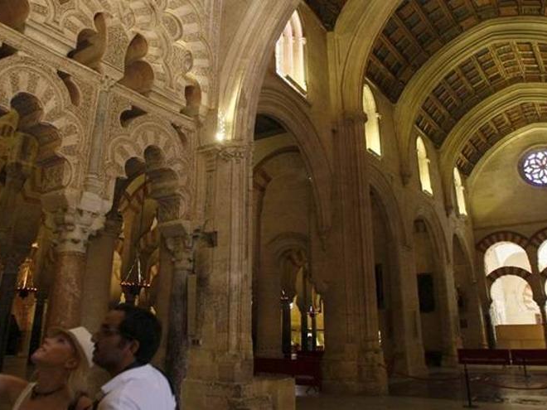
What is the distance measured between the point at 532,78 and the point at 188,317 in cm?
1904

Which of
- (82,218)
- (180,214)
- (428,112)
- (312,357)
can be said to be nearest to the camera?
(82,218)

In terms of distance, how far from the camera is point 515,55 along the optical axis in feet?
60.0

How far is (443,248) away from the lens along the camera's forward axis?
19.5m

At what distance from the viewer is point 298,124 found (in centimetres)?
1147

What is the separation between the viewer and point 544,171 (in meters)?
23.8

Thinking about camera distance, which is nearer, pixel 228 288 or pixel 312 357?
pixel 228 288

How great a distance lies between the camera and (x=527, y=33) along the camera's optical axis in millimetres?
16024

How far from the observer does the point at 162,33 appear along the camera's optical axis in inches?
255

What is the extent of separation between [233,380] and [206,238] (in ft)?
6.46

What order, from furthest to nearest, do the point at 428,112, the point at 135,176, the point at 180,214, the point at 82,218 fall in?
the point at 428,112 → the point at 135,176 → the point at 180,214 → the point at 82,218

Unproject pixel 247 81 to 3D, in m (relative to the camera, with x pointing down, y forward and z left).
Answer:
(-1.97, 7.41, 0.42)

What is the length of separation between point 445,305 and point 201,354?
1440 cm

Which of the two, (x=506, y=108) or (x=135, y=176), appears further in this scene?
(x=506, y=108)

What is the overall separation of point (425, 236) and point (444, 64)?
6.84m

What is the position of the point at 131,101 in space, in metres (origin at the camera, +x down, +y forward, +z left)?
(-1.37, 6.09, 1.89)

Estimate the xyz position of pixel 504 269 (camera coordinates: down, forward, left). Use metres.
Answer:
(3.20, 23.32, -11.40)

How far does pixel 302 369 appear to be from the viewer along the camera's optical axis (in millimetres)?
10415

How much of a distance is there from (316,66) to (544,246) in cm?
1927

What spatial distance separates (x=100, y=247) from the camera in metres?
8.31

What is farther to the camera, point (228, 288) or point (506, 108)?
point (506, 108)

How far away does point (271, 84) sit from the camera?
34.8 ft

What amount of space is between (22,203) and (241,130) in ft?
14.8
